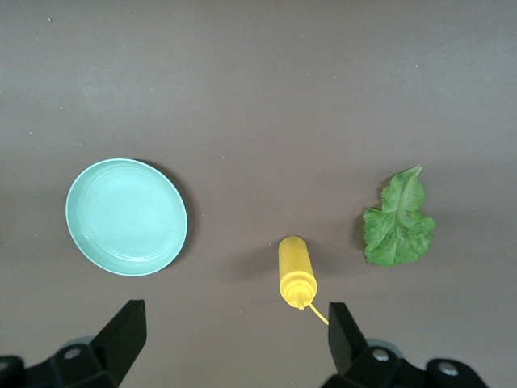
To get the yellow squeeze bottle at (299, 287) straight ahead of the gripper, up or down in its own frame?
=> down
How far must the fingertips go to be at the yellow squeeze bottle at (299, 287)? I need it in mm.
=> 226 mm
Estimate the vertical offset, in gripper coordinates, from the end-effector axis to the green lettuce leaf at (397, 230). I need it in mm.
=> down: 37 mm
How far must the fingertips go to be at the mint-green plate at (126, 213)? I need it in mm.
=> 416 mm
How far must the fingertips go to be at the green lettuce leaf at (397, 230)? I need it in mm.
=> 415 mm
